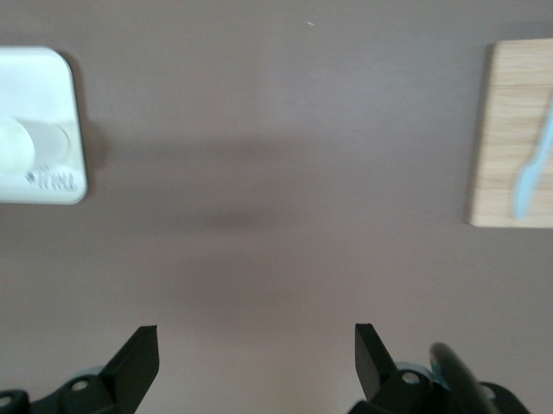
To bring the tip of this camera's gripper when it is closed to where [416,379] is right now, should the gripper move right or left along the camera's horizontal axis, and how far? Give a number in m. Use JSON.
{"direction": "right", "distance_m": 0.053}

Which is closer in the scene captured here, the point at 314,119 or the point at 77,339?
the point at 314,119

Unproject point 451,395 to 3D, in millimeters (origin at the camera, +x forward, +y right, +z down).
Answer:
(99, 51, 56)

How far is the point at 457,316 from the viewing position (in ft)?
1.675

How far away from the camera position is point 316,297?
1.721 feet

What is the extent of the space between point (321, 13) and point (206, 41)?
15.5 centimetres

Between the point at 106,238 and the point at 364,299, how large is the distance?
1.378 ft

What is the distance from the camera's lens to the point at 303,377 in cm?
56.4

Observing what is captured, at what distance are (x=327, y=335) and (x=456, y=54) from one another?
444 millimetres

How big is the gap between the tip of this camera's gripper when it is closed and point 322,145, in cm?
34.5

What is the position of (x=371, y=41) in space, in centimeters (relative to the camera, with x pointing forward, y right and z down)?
(42.8, 12.0, -21.5)

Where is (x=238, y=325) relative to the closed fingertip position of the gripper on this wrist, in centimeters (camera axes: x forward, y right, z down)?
(38.7, -5.5, 13.4)

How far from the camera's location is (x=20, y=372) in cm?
62.0

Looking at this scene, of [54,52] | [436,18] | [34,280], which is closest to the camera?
[436,18]

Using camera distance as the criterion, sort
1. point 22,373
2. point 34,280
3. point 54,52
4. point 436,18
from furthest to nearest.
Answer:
point 22,373 → point 34,280 → point 54,52 → point 436,18

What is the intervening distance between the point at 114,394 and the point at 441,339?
1.759 feet

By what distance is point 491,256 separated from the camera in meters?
0.483

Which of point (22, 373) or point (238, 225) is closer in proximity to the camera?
point (238, 225)

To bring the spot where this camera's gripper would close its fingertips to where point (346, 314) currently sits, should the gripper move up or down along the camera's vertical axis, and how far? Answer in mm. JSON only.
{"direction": "down", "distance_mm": 108}

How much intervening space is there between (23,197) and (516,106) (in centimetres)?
72.1

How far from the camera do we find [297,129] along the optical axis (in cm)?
46.4

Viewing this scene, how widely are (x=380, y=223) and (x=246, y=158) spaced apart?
21.6 centimetres

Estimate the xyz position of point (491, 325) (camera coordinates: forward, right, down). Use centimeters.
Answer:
(50.9, 32.7, 18.1)

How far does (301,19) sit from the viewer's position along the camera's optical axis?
42.8cm

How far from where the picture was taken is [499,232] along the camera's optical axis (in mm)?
474

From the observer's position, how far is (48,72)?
1.544ft

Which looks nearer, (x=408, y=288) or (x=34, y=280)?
(x=408, y=288)
